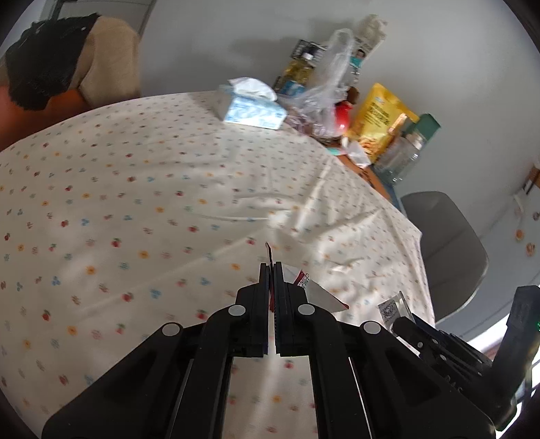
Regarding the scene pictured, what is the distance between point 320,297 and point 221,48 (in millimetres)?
1247

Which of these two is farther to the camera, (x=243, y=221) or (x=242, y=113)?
(x=242, y=113)

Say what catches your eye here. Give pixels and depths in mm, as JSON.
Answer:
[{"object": "red-and-white wrapper", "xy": [320, 295], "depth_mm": 144}]

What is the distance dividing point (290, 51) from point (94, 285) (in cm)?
109.5

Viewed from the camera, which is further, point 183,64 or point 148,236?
point 183,64

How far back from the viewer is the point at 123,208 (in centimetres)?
16.0

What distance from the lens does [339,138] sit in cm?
65.2

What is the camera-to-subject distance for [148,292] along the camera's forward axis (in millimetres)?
129

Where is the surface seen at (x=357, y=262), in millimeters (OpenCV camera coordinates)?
(122, 60, 273)

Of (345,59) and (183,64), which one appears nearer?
(345,59)

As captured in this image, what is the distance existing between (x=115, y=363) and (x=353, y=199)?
1.453ft

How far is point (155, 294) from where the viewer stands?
13.1 cm

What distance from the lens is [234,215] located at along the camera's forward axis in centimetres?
22.1

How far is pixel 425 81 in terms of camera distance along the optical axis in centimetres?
59.9

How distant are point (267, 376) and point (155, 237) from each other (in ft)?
0.468

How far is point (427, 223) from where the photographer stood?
0.634m

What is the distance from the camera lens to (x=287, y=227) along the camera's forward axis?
0.250 meters

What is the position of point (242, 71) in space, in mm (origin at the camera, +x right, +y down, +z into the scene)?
(-139, -764, 894)
